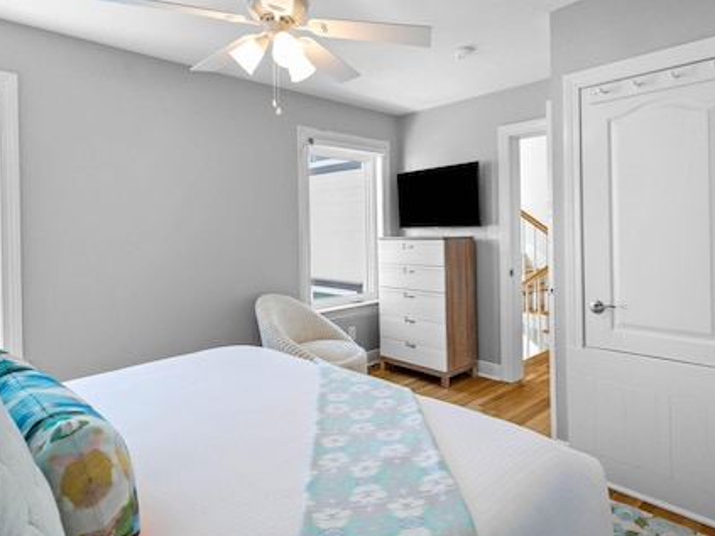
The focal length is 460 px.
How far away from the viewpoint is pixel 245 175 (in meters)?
3.60

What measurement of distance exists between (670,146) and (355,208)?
3.07 metres

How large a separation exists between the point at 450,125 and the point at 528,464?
3.58 metres

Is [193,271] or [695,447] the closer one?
[695,447]

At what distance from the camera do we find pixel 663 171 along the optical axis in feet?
6.60

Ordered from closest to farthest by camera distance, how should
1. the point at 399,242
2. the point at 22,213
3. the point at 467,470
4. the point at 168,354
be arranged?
1. the point at 467,470
2. the point at 22,213
3. the point at 168,354
4. the point at 399,242

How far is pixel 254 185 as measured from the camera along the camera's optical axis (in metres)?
3.65

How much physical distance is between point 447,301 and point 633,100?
85.9 inches

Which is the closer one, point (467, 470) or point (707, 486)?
point (467, 470)

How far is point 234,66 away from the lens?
3.20 m

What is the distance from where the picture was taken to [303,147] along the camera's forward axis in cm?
391

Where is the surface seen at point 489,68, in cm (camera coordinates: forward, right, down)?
(323, 98, -147)

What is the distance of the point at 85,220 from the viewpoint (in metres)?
2.92

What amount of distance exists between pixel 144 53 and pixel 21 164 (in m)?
1.01

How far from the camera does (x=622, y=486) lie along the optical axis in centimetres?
227

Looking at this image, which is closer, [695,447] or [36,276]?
[695,447]

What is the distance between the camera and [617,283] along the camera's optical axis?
7.26 feet

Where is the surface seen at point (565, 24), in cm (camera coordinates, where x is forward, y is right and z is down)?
(230, 112, -131)

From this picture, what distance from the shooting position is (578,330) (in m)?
2.38

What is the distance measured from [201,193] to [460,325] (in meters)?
2.35

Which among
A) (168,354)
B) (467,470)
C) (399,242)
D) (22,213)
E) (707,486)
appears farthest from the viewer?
(399,242)

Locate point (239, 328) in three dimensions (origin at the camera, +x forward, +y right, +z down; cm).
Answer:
(362, -87, 45)

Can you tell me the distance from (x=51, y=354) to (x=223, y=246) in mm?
1210
